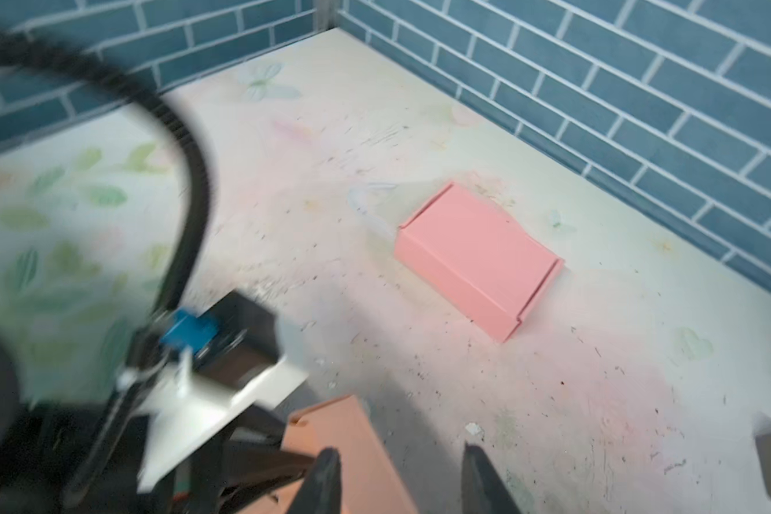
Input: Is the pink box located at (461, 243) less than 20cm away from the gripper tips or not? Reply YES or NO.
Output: NO
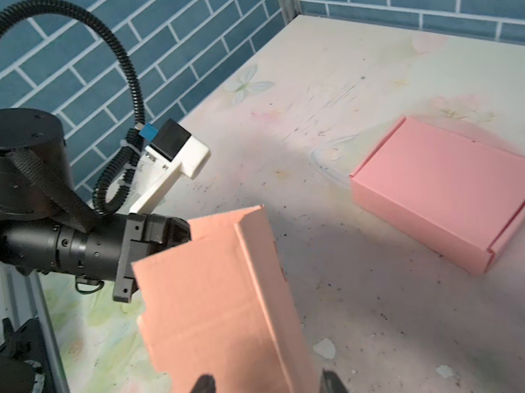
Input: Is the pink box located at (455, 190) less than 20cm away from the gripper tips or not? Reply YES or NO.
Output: NO
